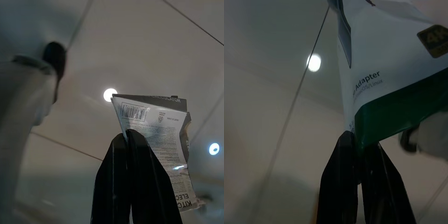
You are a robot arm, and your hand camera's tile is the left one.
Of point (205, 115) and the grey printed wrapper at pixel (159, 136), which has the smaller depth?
The grey printed wrapper at pixel (159, 136), it seems.
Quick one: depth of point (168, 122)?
Somewhere near 15.2 centimetres.
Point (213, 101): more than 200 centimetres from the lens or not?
nope
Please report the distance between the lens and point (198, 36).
I'd say 70.2 centimetres.
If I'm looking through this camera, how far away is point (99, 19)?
Depth: 62.9 centimetres.
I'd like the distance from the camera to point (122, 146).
The depth is 9.2 centimetres.
